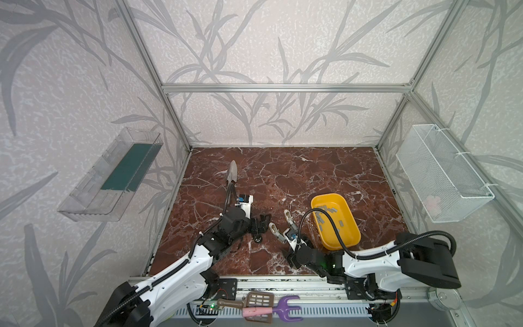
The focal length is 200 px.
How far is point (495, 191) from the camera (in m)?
0.600
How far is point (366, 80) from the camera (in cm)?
96.1
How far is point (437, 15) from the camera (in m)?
0.761
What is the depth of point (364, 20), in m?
0.774
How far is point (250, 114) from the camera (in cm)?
111.1
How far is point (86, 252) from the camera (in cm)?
61.3
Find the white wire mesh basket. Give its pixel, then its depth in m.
(453, 196), 0.620 m
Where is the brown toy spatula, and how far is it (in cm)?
(253, 299), 74.0 cm
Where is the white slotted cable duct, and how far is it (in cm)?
(362, 310), 71.9 cm
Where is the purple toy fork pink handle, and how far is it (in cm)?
(283, 309), 69.2 cm
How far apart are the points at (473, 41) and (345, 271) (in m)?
0.884
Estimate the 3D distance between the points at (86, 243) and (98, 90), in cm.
47.9
